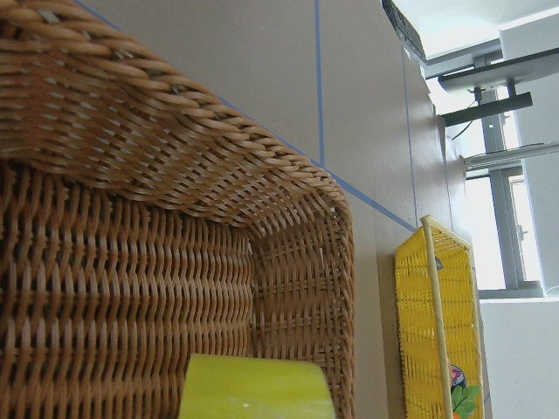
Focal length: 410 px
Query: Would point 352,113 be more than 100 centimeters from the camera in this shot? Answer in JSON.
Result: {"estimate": false}
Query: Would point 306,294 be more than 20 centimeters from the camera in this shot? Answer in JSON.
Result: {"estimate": true}
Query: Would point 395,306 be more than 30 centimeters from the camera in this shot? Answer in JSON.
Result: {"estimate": true}
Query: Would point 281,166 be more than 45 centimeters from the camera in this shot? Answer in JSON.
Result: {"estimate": false}
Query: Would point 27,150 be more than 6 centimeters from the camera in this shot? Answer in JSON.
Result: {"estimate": true}
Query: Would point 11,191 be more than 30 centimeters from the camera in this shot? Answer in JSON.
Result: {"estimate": false}
